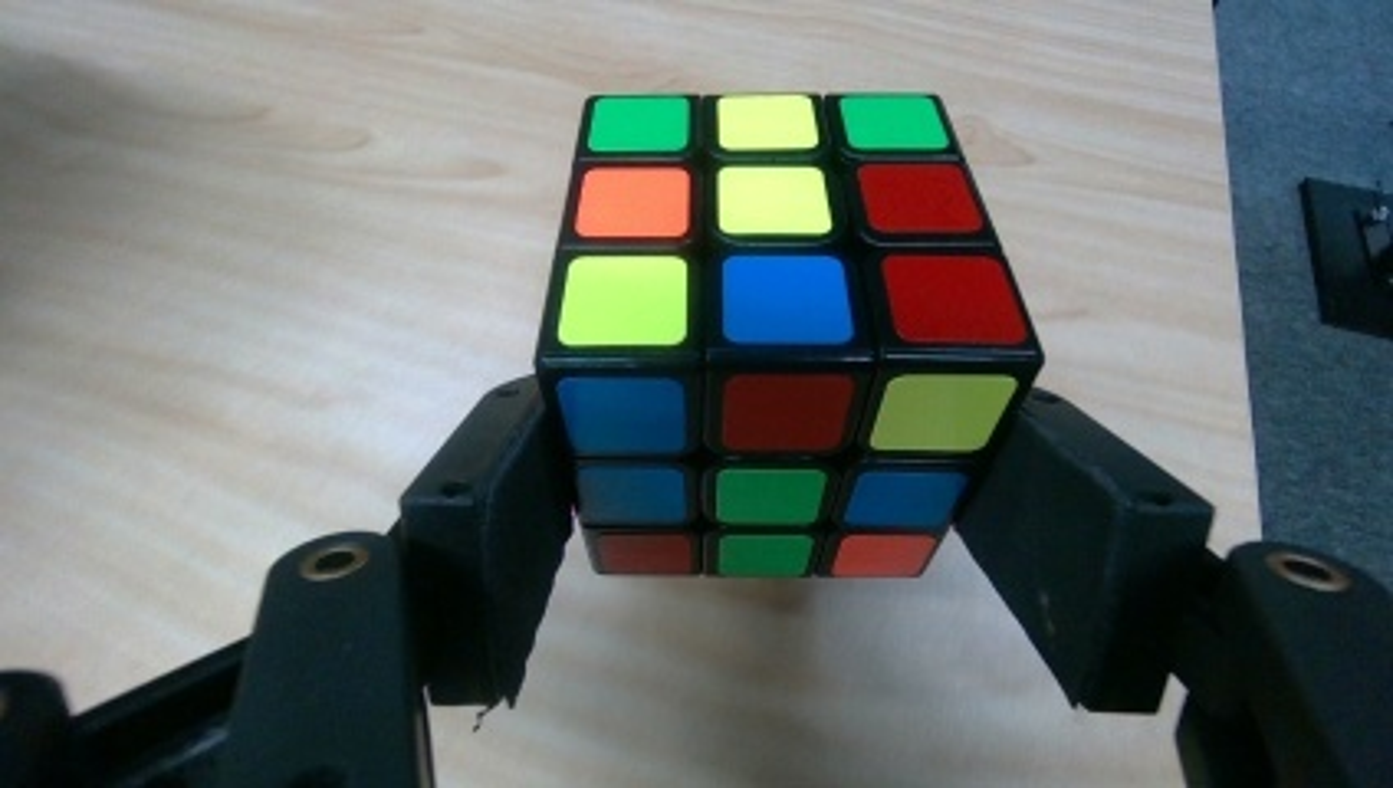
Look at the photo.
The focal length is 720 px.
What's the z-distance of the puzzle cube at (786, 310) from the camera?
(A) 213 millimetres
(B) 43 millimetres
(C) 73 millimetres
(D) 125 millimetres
C
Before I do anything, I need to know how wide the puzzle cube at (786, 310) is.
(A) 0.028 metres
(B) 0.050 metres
B
